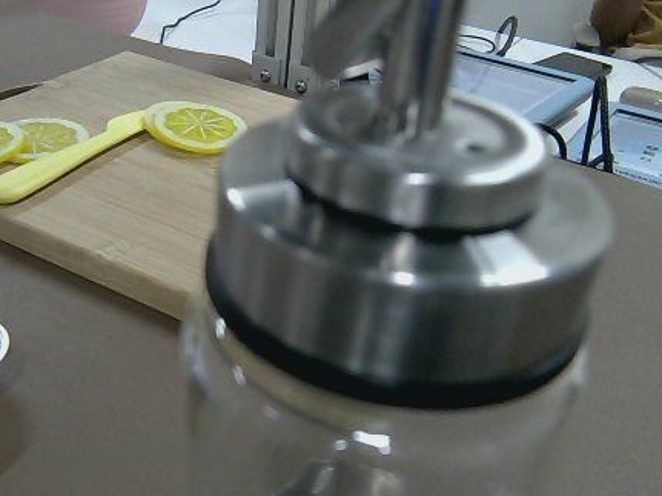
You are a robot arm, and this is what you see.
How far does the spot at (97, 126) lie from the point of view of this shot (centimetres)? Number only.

43.8

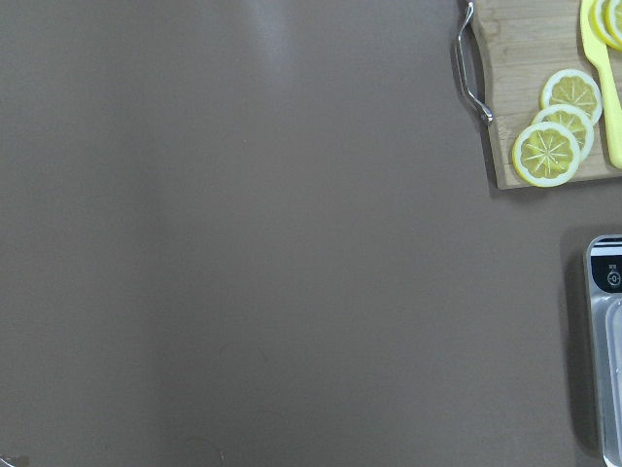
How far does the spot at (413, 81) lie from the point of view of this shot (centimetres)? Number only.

42.0

